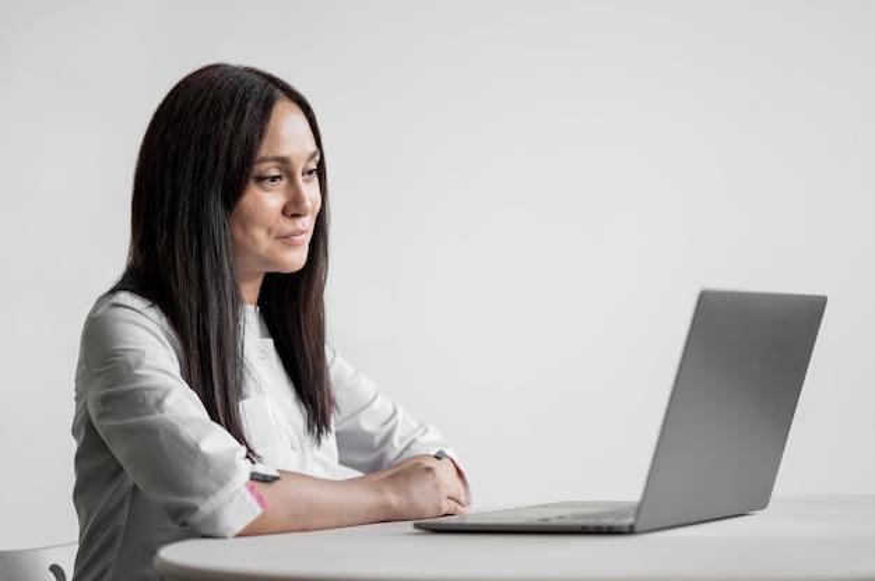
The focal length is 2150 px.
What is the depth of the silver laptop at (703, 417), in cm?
180.0
